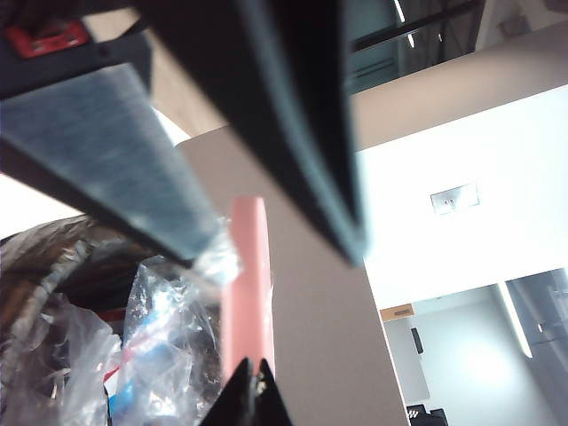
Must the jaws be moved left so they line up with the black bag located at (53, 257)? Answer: Yes.
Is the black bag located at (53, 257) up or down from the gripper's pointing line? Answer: Down.
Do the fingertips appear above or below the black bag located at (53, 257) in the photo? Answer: Below.
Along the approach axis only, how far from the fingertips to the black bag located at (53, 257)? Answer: 6.7 centimetres.
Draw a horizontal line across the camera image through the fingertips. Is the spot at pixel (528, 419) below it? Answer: Yes.
